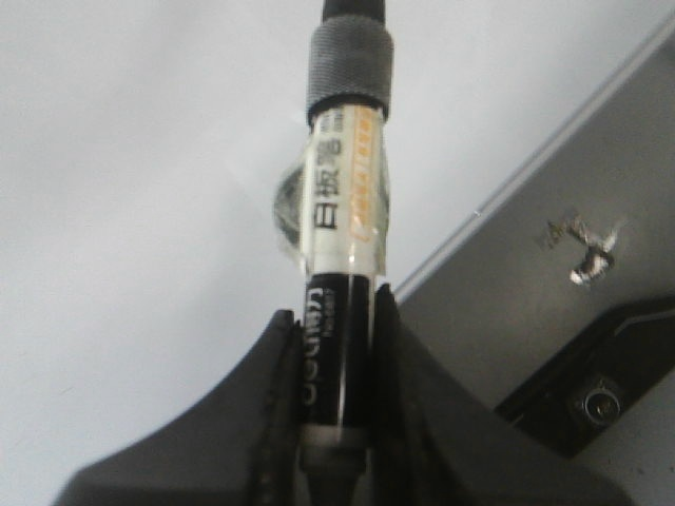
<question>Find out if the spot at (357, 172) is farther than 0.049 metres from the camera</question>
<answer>yes</answer>
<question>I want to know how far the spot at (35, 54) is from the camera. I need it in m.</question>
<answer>approximately 0.204 metres</answer>
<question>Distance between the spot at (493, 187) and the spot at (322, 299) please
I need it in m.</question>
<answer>approximately 0.306 metres</answer>
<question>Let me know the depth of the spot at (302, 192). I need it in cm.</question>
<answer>approximately 11.8 centimetres</answer>
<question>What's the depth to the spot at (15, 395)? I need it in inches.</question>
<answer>approximately 11.4 inches</answer>
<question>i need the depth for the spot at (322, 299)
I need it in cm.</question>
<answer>approximately 10.7 centimetres</answer>
